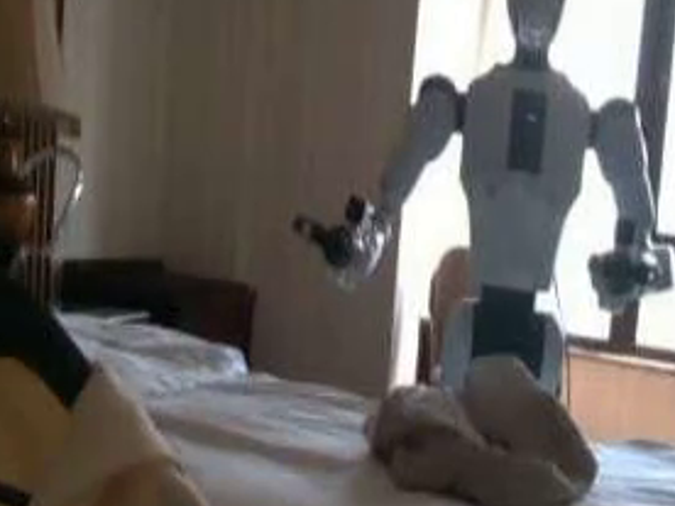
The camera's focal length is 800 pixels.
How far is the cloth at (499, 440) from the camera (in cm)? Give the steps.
Real size ≈ 29.3 cm
Edge pixels: (394, 480), (568, 415)
Size in pixels = √((568 − 394)² + (480 − 415)²) = 186 px
Depth = focal length × real size ÷ size in pixels = 800 × 29.3 ÷ 186 = 126.0 cm
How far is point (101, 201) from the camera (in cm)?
328.9
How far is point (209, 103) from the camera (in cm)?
378.6
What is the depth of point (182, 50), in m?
3.790
